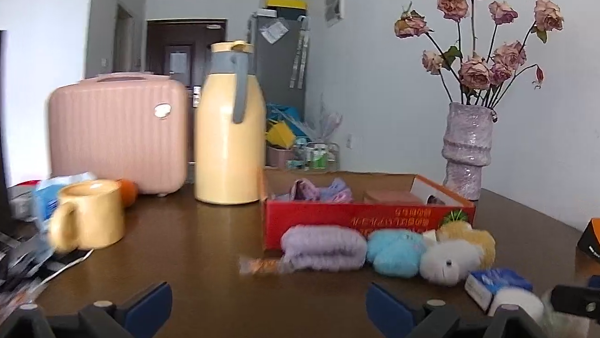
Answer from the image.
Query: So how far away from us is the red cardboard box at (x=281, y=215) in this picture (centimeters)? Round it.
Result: Roughly 44 cm.
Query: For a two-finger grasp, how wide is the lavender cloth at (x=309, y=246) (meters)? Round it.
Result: Best guess: 0.05 m.
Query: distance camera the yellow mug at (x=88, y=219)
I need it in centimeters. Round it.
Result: Roughly 41 cm.
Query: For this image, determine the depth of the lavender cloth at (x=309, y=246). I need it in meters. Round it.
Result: Estimated at 0.40 m.
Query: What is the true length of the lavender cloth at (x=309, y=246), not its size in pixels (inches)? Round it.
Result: It comes to about 4 in.
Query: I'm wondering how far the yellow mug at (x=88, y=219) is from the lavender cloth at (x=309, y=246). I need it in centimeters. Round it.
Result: About 29 cm.
